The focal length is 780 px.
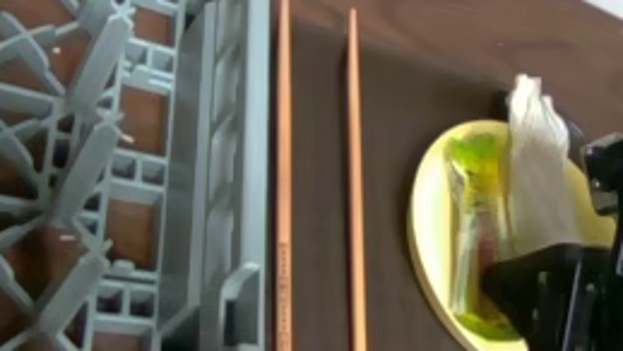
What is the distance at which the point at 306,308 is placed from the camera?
16.41 inches

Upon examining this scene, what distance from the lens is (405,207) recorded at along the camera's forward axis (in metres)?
0.48

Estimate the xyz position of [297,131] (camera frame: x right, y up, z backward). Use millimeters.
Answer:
(-6, 25, -466)

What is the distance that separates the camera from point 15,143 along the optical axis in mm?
370

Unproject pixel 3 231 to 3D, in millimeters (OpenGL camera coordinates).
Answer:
(-123, -24, -354)

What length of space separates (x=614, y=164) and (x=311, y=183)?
6.68 inches

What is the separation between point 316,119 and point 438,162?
0.08 m

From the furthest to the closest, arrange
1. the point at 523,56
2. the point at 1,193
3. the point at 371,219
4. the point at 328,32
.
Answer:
the point at 523,56 → the point at 328,32 → the point at 371,219 → the point at 1,193

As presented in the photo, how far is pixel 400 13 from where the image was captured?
562mm

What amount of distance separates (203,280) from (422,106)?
0.780 feet

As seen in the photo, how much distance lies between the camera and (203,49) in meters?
0.40

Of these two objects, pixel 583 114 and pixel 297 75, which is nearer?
pixel 297 75

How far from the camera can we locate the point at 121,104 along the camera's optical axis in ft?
1.38

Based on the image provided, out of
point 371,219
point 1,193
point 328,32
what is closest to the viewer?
point 1,193

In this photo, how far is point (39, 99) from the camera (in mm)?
392

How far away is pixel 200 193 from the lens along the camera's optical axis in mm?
360

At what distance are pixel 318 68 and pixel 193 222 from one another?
176 millimetres

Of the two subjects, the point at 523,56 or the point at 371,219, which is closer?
the point at 371,219

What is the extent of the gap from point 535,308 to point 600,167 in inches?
3.41

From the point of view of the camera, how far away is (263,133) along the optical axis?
1.096 ft

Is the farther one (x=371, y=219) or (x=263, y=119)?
(x=371, y=219)

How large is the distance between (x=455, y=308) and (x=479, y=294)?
0.062ft

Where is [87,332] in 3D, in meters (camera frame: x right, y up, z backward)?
(-0.091, -0.066, -0.351)
